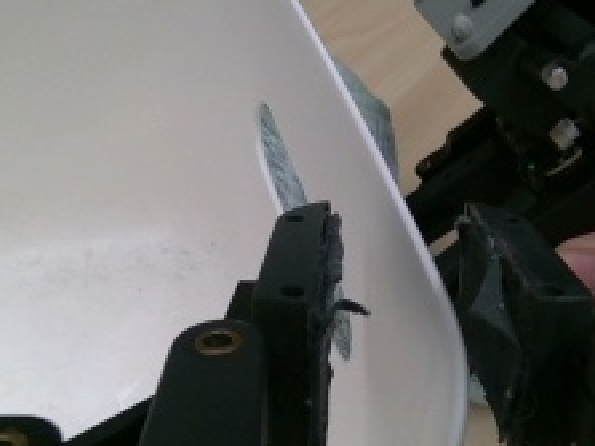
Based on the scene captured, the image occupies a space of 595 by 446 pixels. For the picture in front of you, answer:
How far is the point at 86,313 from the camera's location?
24.3cm

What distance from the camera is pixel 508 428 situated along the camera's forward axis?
0.079m

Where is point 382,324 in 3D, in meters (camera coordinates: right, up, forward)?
(0.019, -0.022, 0.126)

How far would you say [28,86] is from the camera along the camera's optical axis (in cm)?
24.0

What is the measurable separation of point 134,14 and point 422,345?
0.178 metres

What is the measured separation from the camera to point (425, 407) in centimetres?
9.7

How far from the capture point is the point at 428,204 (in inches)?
8.45

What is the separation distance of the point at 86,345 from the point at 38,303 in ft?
0.095

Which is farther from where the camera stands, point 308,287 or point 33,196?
point 33,196

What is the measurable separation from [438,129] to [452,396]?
27.1cm

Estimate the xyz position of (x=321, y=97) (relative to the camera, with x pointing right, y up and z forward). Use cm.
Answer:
(0.7, 3.5, 16.0)

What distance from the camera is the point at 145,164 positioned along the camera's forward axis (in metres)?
0.254

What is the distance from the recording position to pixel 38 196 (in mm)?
254

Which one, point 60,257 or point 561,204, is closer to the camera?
point 561,204

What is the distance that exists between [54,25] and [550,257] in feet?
0.684

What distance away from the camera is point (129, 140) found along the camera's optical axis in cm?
25.3

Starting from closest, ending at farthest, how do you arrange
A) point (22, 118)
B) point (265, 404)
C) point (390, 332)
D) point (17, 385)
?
1. point (265, 404)
2. point (390, 332)
3. point (17, 385)
4. point (22, 118)

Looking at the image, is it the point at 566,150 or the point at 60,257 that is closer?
the point at 566,150

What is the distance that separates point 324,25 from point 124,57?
196 mm

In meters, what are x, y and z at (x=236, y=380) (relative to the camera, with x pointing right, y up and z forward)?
(-0.007, -0.017, 0.064)

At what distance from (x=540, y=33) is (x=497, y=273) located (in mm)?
108

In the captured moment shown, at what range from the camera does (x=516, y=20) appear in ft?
0.532

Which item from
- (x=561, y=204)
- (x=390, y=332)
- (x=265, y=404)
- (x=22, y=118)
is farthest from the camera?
(x=22, y=118)
